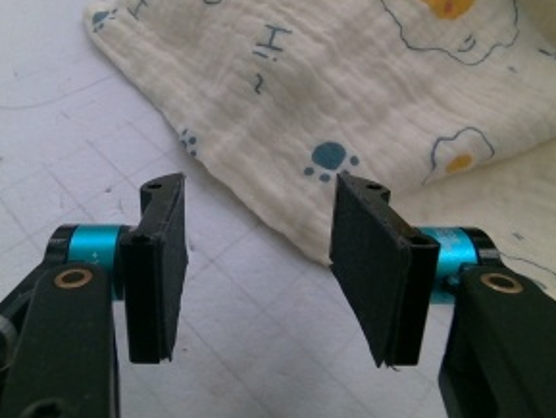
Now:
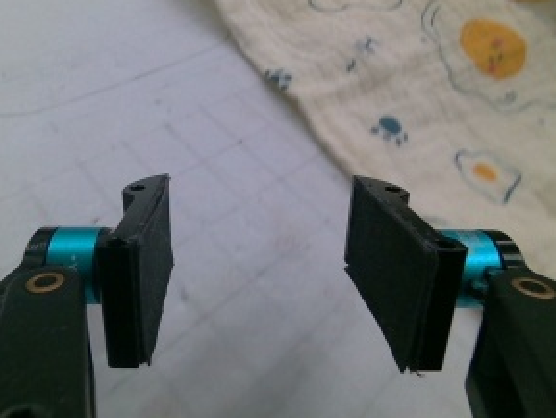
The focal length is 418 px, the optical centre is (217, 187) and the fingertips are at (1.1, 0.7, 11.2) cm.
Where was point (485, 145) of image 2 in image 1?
[464, 120]
